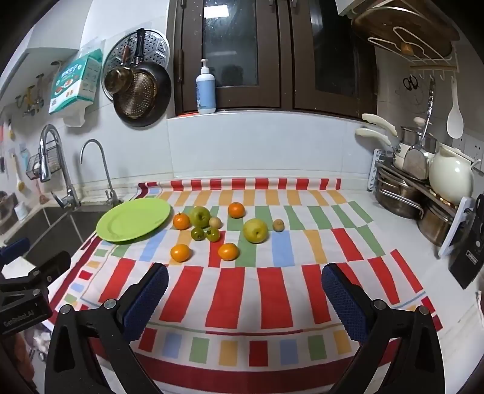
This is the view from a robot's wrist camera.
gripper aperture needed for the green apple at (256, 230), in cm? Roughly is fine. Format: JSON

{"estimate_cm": 5}

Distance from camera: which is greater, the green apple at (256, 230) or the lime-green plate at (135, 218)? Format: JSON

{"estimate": "lime-green plate"}

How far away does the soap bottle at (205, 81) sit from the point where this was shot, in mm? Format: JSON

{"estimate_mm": 459}

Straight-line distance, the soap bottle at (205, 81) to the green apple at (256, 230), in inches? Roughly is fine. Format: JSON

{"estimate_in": 18}

